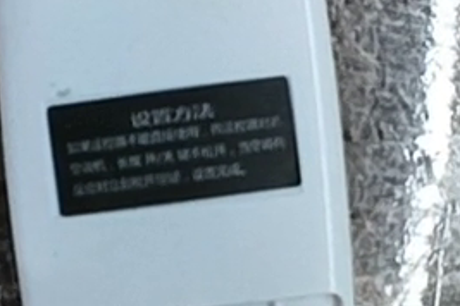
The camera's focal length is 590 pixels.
What is the real-world size of the black label @ (204, 141) at its longest (millimeters)?
Answer: It comes to about 36 mm.
Can you estimate how wide the black label @ (204, 141) actually is (millimeters)?
Answer: Probably around 16 mm.
Report the depth value at the black label @ (204, 141). In millimeters, please.
Answer: About 88 mm from the camera.
